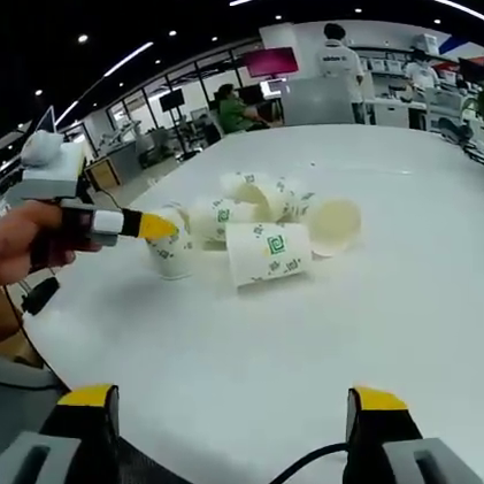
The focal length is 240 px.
1. How wide do my fingers need to spread to hold the white paper cup at column 267, row 251?
About 5.6 centimetres across.
2. How long is the white paper cup at column 267, row 251, as best you can tell?
8.3 centimetres or so.
